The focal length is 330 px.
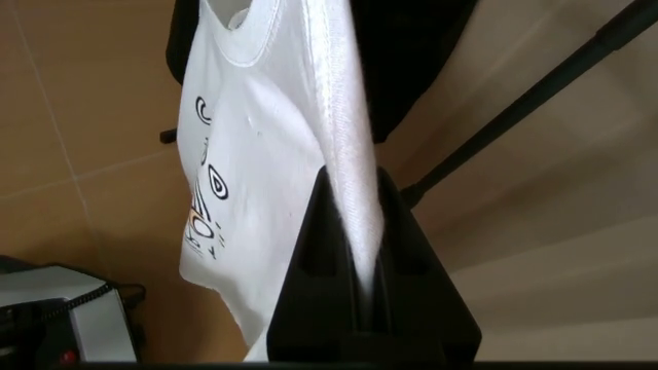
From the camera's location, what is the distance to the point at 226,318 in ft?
3.388

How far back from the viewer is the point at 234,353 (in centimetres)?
104.1
